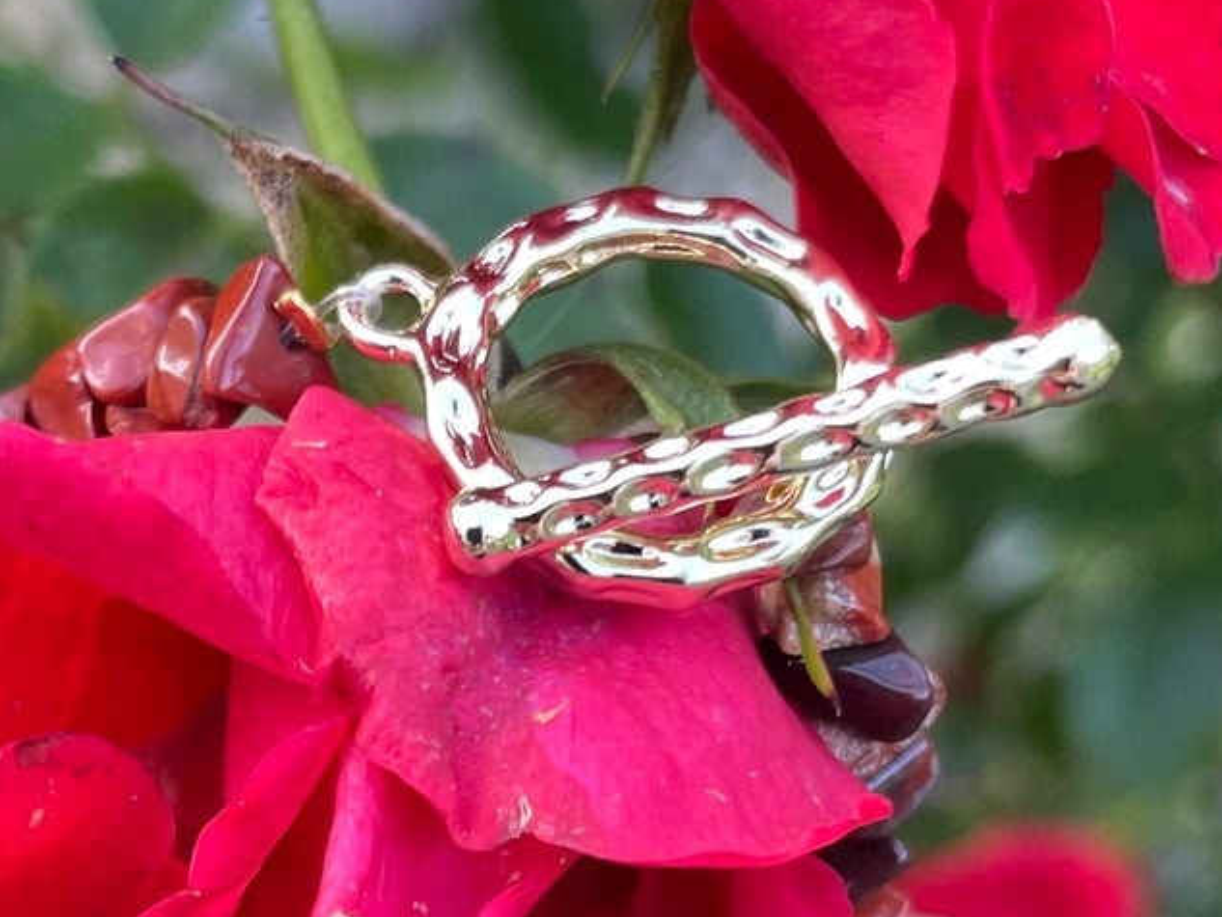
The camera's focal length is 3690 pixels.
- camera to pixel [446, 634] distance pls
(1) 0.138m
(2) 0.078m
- (1)
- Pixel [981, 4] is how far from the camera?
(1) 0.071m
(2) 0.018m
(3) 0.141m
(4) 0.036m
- (3)
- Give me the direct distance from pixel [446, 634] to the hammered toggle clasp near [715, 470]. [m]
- 0.012m
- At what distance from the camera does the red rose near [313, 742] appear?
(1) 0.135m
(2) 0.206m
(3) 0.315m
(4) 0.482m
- (1)
